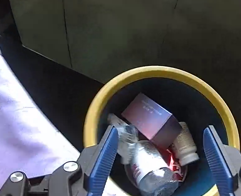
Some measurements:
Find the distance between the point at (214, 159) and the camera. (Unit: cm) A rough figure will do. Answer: From where the picture was taken, the point at (214, 159) is about 9 cm away.
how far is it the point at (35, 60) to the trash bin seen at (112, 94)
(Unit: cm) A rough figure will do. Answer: The actual distance between the point at (35, 60) and the trash bin seen at (112, 94) is close to 93 cm.
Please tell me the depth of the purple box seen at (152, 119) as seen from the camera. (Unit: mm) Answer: From the lens, the purple box seen at (152, 119) is about 297 mm away.
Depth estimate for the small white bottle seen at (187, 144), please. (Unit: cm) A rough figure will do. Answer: The distance from the camera to the small white bottle seen at (187, 144) is 34 cm.
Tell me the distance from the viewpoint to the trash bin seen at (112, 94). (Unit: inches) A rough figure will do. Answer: Looking through the camera, the trash bin seen at (112, 94) is about 11 in away.
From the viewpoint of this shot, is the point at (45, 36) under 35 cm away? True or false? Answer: false
